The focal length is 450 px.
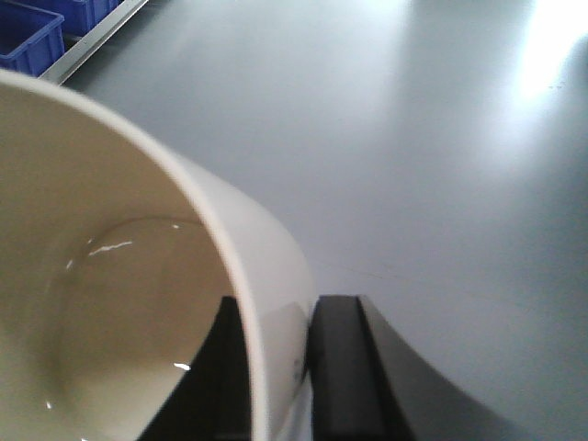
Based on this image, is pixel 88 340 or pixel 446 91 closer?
pixel 88 340

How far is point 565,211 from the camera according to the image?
141.3 cm

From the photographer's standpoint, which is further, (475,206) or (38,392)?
(475,206)

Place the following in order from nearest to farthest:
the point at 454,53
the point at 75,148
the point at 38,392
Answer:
the point at 75,148, the point at 38,392, the point at 454,53

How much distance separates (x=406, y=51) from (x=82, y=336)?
218.2 cm

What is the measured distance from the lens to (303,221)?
55.71 inches

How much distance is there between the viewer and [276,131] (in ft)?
5.69

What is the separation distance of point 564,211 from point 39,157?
157.2 cm

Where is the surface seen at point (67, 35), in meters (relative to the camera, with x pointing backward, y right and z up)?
(-1.927, -0.947, 0.710)

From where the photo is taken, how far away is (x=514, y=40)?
2.16 metres

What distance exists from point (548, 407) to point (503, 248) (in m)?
0.44

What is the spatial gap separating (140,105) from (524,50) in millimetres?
1720

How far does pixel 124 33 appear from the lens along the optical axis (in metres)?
2.36

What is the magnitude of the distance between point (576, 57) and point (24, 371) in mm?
2427

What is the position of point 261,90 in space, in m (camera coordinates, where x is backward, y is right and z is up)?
(-1.941, -0.137, 0.486)

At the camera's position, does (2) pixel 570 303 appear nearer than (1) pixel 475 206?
Yes

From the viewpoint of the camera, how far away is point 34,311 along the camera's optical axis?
6.20 inches

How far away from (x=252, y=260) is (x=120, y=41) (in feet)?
8.22

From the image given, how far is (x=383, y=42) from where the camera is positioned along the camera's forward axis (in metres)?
2.19

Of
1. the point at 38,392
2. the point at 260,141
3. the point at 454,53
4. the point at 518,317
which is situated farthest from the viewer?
the point at 454,53

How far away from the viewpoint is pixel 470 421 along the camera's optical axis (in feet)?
0.22

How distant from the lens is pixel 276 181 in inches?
60.85

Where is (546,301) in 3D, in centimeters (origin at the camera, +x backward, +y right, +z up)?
(-120.5, 66.3, -25.6)
